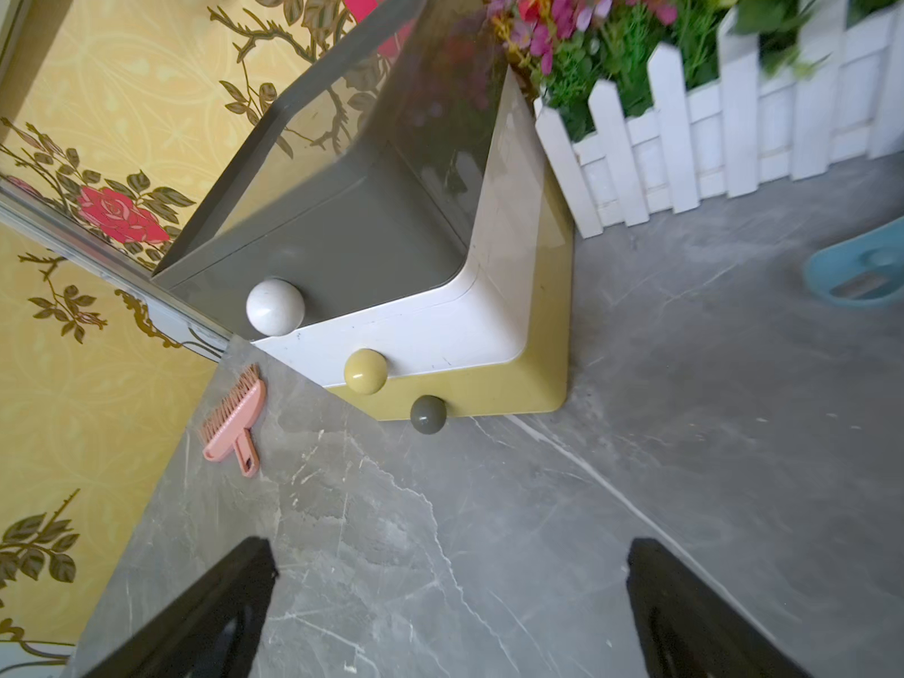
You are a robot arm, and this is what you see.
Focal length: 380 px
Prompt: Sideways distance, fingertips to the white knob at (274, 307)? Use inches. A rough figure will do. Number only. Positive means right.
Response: -3

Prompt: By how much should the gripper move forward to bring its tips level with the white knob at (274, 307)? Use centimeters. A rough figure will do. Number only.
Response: 12

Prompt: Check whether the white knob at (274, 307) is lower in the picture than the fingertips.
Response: no

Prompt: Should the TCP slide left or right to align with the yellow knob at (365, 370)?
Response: left

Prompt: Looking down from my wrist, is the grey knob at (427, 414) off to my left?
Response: yes

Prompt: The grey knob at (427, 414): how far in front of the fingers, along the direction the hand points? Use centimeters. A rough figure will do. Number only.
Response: 17

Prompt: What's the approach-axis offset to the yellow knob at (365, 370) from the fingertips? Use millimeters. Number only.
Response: 149

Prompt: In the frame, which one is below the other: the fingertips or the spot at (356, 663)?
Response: the spot at (356, 663)

